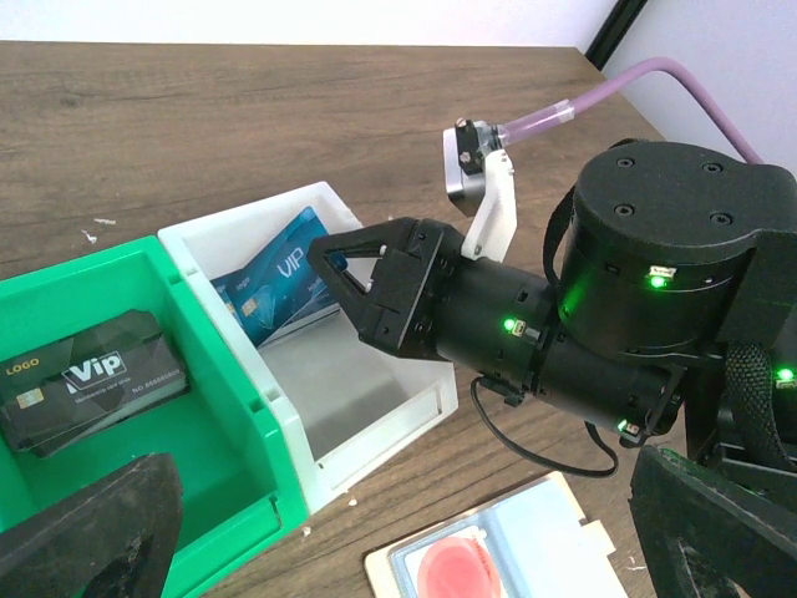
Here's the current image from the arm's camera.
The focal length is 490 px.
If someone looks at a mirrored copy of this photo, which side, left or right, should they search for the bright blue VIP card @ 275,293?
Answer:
right
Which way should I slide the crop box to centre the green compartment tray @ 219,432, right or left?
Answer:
left
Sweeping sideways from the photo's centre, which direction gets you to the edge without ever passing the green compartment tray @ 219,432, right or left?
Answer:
right
